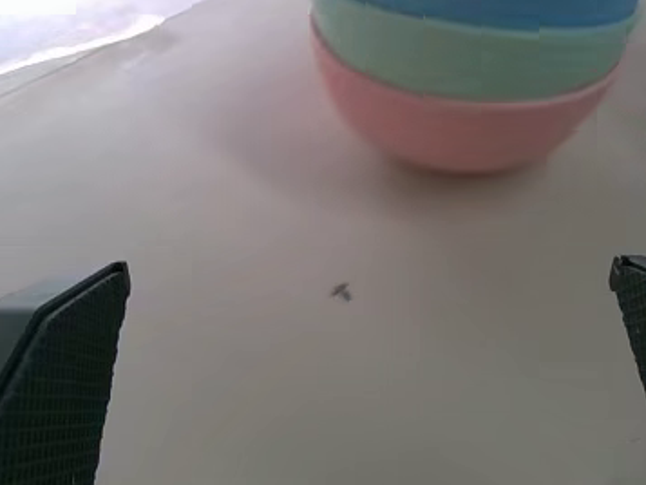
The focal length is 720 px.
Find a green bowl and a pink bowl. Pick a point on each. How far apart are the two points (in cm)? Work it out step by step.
Green bowl: at (471, 53), depth ≈ 24.3 cm
Pink bowl: at (460, 125), depth ≈ 26.2 cm
Gap across the image ≈ 2.2 cm
Depth gap = 26.2 - 24.3 = 1.9 cm
Straight-line distance = √(gap across the image² + depth gap²) = √(2.2² + 1.9²) = 2.9 cm
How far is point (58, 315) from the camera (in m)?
0.076
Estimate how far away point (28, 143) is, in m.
0.321
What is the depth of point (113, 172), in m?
0.303
